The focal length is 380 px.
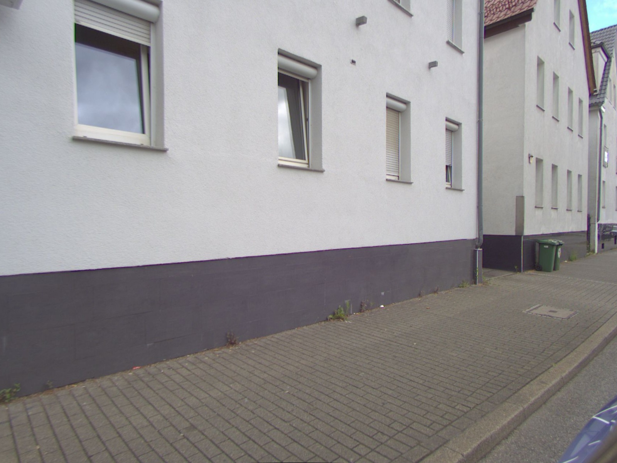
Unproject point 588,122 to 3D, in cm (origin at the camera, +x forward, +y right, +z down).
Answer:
(1964, 1407, -527)

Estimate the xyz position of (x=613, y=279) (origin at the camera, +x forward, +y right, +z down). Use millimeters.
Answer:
(10108, 7833, 1193)

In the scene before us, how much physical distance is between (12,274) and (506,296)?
301 inches

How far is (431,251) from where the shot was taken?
24.9 feet

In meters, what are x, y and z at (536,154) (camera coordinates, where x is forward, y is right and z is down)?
(11.94, 6.99, -2.27)

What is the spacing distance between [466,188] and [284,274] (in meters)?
5.60

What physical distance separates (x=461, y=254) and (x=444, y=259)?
0.83 meters

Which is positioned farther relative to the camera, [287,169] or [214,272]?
[287,169]

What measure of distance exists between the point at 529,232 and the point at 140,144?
11292 mm

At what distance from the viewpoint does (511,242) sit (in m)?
11.6

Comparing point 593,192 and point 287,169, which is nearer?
point 287,169

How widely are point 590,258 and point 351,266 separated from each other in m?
14.2

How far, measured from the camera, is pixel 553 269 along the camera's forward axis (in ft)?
38.3

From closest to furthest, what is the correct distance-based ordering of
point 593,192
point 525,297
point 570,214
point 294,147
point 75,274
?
point 75,274
point 294,147
point 525,297
point 570,214
point 593,192

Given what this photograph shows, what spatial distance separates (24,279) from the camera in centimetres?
295

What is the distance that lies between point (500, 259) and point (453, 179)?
14.6 feet

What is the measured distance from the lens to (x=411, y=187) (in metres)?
7.03

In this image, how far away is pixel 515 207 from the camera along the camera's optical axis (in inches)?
452

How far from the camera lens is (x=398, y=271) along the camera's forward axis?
6.78 m

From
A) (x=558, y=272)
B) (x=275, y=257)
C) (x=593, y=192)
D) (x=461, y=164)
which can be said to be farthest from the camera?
(x=593, y=192)

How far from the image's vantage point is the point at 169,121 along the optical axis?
3790 mm

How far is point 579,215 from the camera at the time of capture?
1586cm

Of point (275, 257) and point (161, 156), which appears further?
point (275, 257)
